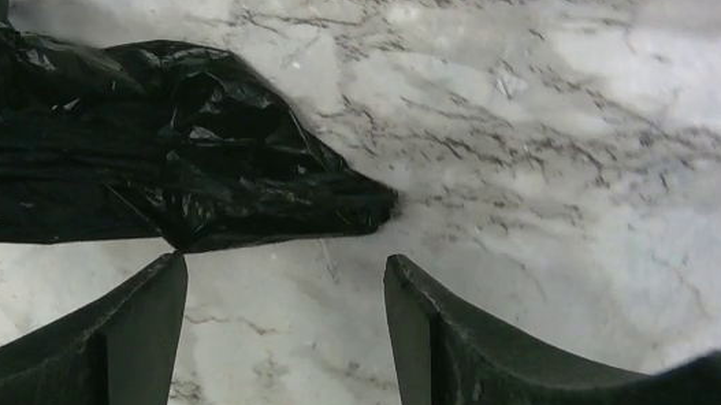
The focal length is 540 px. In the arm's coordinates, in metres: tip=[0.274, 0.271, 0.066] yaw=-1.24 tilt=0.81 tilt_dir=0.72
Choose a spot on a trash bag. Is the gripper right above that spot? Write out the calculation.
Trash bag: at (6, 134)
Spot straight below the gripper: (334, 236)
Error right in the picture ≈ -0.095 m
Error up in the picture ≈ 0.038 m
Picture right, in the arm's axes = (cos(yaw), sin(yaw)) = (cos(-1.24), sin(-1.24)) = (0.325, -0.946)
Picture up, in the arm's axes = (-sin(yaw), cos(yaw)) = (0.946, 0.325)
Move = error right × picture right + error up × picture up = -0.095 × (0.325, -0.946) + 0.038 × (0.946, 0.325) = (0.005, 0.102) m
Target = tip + move = (0.274, 0.271) + (0.005, 0.102) = (0.279, 0.373) m
Length of the move = √(0.005² + 0.102²) = 0.102 m
Lined up (within 0.02 m)? 0.102 ≥ 0.02, so no
